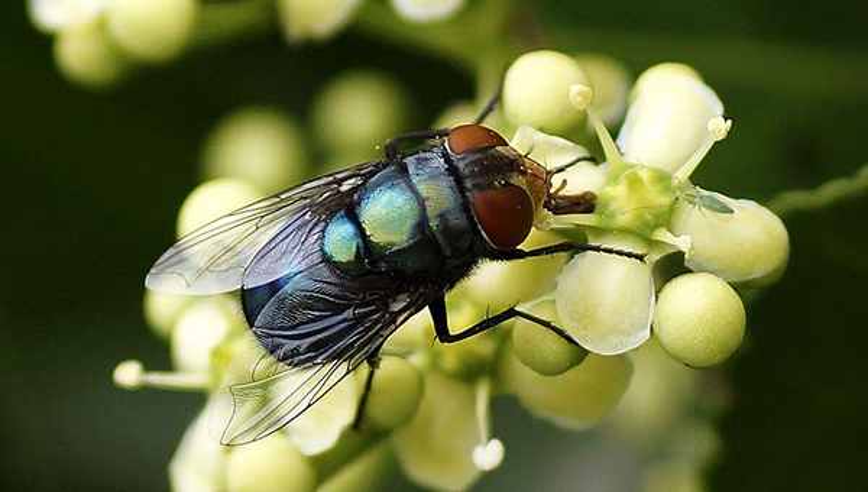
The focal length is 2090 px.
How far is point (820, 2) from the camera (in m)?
0.062
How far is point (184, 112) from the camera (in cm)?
6.9
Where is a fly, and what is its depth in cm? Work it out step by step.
Position in the image: (363, 264)
Endpoints: (216, 398), (580, 159)
Span in the image = sqrt((580 - 216)^2 + (398 - 159)^2) = 435 px
Physical span ≈ 1.1 cm
Depth = focal length * physical span / span in the image = 2090 * 1.1 / 435 = 5.3 cm
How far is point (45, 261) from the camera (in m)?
0.067
